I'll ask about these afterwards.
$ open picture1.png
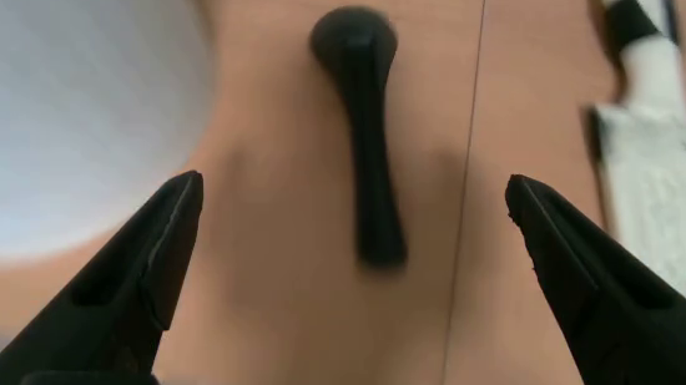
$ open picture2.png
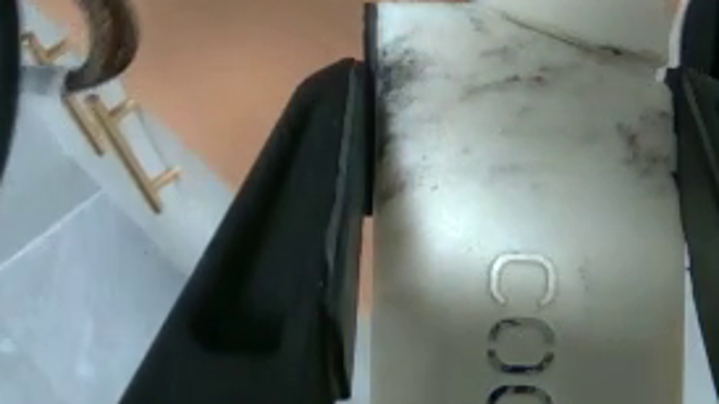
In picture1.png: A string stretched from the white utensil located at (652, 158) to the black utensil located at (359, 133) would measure 158 mm.
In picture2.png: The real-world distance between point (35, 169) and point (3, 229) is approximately 102 mm.
